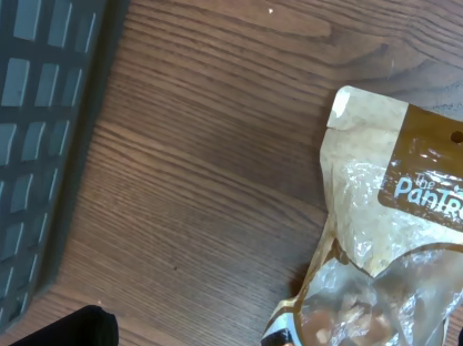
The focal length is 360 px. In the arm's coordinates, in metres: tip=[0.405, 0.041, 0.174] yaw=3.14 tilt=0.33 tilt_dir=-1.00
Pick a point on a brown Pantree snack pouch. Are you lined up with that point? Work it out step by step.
Brown Pantree snack pouch: at (415, 255)
Spot straight below the gripper: (326, 210)
Error right in the image ≈ 0.058 m
Error up in the image ≈ -0.024 m
Image right, in the arm's axes = (cos(yaw), sin(yaw)) = (cos(3.14), sin(3.14)) = (-1.000, 0.002)
Image up, in the arm's axes = (-sin(yaw), cos(yaw)) = (-0.002, -1.000)
Move = error right × image right + error up × image up = 0.058 × (-1.000, 0.002) + (-0.024) × (-0.002, -1.000) = (-0.058, 0.024) m
Target = tip + move = (0.405, 0.041) + (-0.058, 0.024) = (0.347, 0.065) m
Distance to move = √((-0.058)² + 0.024²) = 0.063 m
Lined up (within 0.02 m)? 0.063 ≥ 0.02, so no
